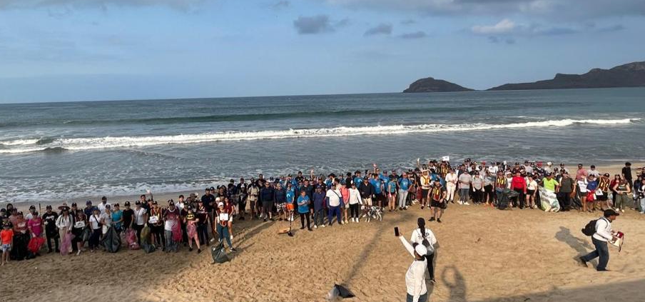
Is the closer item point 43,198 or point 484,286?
point 484,286

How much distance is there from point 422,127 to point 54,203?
32.2 m

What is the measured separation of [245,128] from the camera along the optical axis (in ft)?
144

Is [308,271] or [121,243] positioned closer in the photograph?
[308,271]

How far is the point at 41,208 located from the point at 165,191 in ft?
14.8

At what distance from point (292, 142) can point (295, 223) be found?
20.6m

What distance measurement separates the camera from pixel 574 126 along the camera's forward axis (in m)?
42.3

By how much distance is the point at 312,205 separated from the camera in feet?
42.3

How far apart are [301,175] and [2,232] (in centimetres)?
784

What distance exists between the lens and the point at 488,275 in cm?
906

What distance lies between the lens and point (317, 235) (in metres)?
11.9

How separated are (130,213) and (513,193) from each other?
10815 mm

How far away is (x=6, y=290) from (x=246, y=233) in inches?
217

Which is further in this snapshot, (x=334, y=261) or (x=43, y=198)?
(x=43, y=198)

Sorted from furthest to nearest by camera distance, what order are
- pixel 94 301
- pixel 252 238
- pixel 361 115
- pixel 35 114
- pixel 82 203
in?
1. pixel 35 114
2. pixel 361 115
3. pixel 82 203
4. pixel 252 238
5. pixel 94 301

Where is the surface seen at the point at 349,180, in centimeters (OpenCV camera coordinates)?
(74, 86, 1327)

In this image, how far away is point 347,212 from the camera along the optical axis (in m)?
13.2

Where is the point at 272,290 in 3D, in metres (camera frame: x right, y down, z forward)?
(-0.95, 2.61, 8.61)

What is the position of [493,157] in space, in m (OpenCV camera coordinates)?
(9.20, 0.37, 25.85)

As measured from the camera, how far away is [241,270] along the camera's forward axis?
380 inches

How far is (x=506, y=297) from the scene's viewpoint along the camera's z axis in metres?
8.09

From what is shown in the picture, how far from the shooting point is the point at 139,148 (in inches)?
1225

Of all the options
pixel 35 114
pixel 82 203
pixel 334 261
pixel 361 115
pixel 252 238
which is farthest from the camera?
pixel 35 114
